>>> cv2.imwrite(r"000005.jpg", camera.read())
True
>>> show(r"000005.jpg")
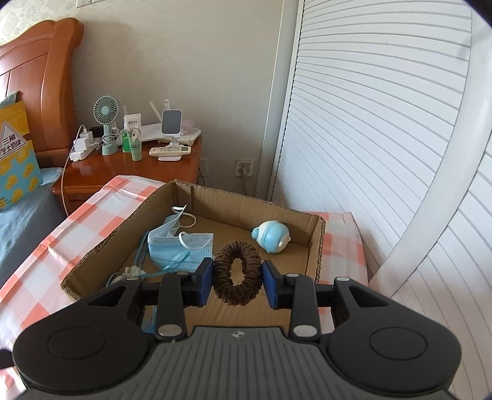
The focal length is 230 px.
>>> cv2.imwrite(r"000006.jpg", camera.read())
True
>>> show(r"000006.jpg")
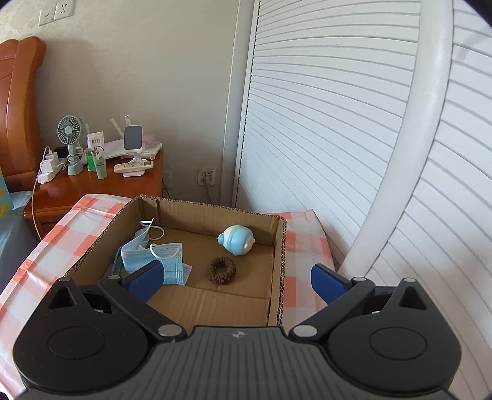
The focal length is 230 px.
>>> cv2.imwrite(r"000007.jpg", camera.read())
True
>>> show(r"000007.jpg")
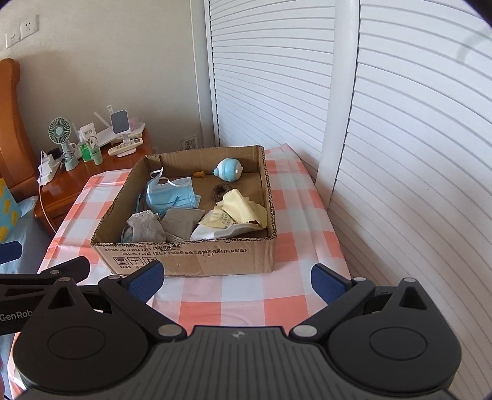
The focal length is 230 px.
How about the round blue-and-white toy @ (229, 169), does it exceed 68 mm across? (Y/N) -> N.
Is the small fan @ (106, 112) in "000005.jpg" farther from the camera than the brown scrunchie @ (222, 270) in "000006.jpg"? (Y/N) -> Y.
